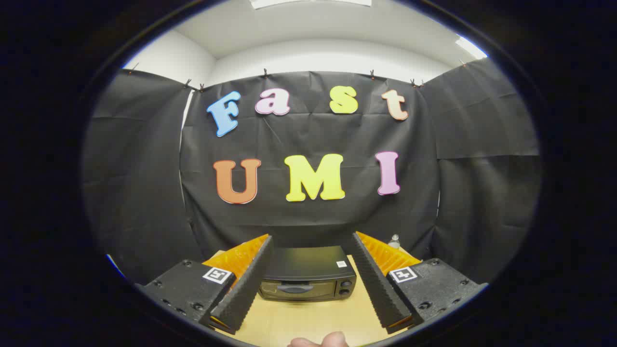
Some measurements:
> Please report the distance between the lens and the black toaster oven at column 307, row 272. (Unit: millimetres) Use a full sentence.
The range from the camera to the black toaster oven at column 307, row 272 is 414 mm.
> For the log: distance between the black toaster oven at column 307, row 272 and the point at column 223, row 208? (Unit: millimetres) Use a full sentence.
The distance of the black toaster oven at column 307, row 272 from the point at column 223, row 208 is about 667 mm.
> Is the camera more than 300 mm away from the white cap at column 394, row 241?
yes
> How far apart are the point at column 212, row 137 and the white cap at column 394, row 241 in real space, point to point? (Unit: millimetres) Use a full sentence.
The segment joining the point at column 212, row 137 and the white cap at column 394, row 241 has a length of 1254 mm.
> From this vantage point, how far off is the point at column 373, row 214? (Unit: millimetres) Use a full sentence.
Judging by eye, the point at column 373, row 214 is 879 mm from the camera.
